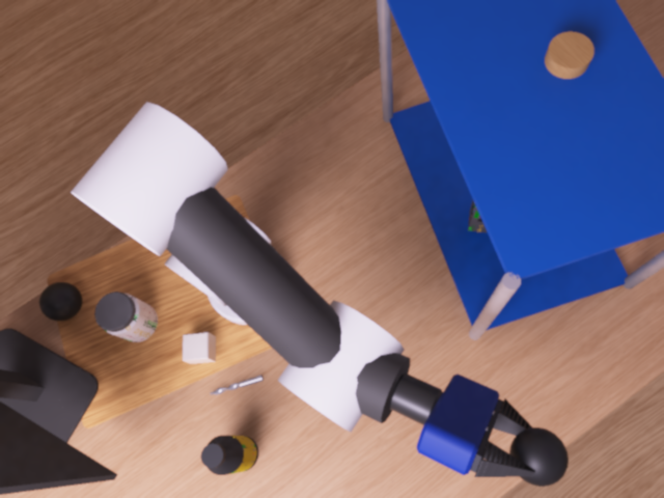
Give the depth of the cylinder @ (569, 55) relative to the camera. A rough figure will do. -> The cylinder @ (569, 55) sits about 673 mm away.
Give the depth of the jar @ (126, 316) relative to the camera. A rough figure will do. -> The jar @ (126, 316) sits about 890 mm away.
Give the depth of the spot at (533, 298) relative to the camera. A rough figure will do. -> The spot at (533, 298) sits about 917 mm away.
